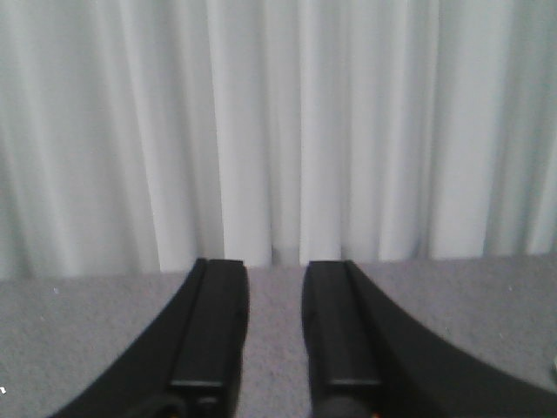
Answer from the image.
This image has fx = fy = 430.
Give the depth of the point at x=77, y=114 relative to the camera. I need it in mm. 667mm.
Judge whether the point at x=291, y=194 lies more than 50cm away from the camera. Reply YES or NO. YES.
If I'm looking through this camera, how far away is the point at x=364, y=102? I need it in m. 0.673m.
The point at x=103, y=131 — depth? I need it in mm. 688mm.
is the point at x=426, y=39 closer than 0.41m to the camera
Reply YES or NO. NO.
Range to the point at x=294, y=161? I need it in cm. 70.0cm.
